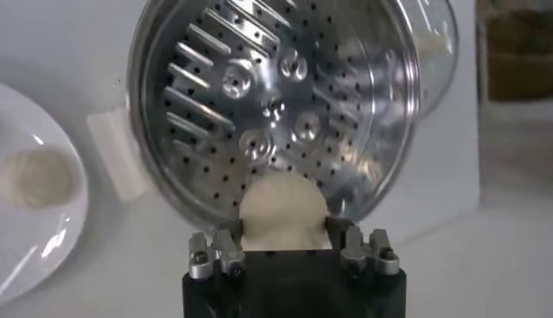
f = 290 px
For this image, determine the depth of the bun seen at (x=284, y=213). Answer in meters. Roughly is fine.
about 0.23 meters
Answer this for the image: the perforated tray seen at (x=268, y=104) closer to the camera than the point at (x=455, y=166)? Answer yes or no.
yes
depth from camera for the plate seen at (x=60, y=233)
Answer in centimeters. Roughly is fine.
about 41 centimeters
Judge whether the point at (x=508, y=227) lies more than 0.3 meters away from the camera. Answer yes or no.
yes
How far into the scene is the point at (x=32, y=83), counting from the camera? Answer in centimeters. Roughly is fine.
about 37 centimeters
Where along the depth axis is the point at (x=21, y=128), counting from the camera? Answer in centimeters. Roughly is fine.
about 37 centimeters
